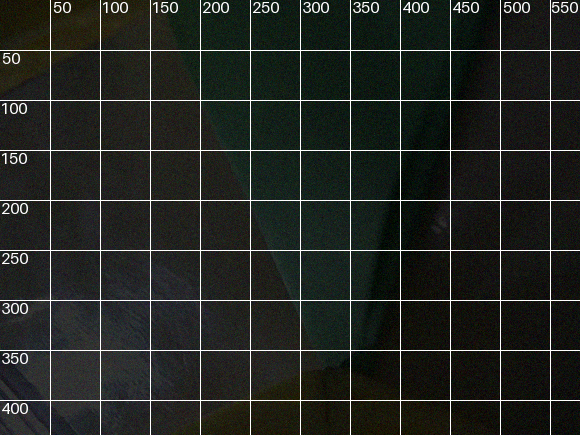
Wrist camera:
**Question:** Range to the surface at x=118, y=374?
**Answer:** About 162 mm

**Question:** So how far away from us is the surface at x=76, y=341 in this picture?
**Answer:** About 176 mm

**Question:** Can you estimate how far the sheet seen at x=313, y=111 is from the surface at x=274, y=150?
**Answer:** About 12 mm

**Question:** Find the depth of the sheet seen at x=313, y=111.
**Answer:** About 77 mm

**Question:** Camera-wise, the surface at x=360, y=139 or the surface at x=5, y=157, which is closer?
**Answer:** The surface at x=360, y=139

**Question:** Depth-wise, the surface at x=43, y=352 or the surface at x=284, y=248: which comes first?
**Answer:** The surface at x=284, y=248

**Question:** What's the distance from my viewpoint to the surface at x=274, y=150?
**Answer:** About 86 mm

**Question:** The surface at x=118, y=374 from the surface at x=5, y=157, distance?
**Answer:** About 80 mm

